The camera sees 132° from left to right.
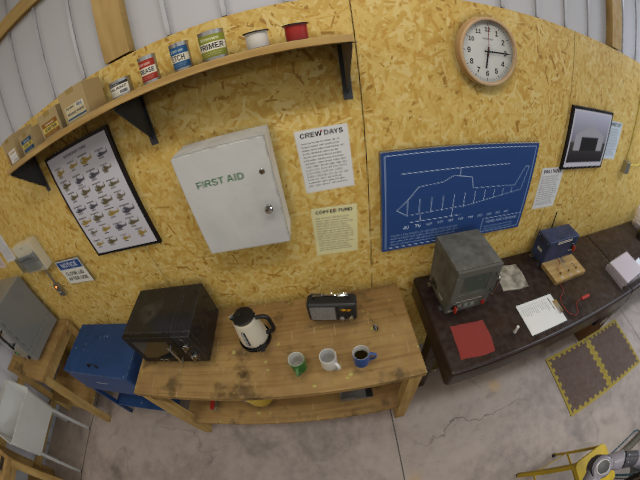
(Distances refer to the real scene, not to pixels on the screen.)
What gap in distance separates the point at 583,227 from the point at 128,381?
344.8 cm

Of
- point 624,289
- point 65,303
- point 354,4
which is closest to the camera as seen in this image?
point 354,4

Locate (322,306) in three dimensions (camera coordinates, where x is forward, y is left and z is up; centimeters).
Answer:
(137.3, -1.3, -33.4)

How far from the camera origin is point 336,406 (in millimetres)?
1608

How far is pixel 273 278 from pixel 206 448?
1.579 m

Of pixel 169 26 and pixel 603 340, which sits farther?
pixel 603 340

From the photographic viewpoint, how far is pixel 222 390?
120.1 cm

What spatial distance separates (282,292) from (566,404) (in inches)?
97.27

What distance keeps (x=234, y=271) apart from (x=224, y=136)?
74.9 cm

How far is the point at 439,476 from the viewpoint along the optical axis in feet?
4.237

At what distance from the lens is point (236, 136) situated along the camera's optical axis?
36.54 inches

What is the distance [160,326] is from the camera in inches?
48.23

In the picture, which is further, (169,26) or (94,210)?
(94,210)

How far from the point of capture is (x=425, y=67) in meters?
0.874

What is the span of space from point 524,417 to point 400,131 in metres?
2.232

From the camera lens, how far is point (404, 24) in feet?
2.517

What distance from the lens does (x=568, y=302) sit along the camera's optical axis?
3.876 ft

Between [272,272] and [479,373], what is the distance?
1226mm

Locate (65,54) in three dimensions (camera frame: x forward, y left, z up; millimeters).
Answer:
(659, 1131, 824)

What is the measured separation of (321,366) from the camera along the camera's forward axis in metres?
1.261

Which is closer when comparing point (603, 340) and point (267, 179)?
point (267, 179)

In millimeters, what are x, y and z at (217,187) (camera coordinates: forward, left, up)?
(972, 379, 194)

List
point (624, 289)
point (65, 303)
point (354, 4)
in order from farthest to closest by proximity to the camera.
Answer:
1. point (65, 303)
2. point (624, 289)
3. point (354, 4)
